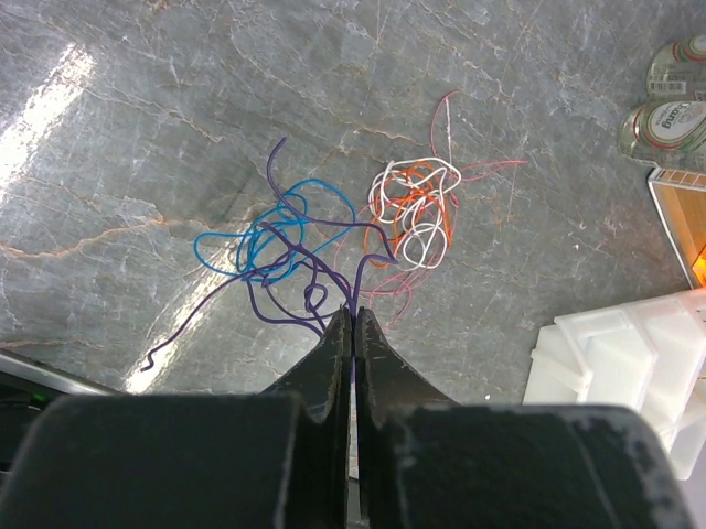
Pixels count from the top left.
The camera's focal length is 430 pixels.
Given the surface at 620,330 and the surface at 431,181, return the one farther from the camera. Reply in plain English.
It would be the surface at 620,330.
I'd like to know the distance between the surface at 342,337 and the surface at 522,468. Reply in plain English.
Roughly 3.5 inches.
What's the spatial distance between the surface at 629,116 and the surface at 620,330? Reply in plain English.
Straight line: 9.6 inches.
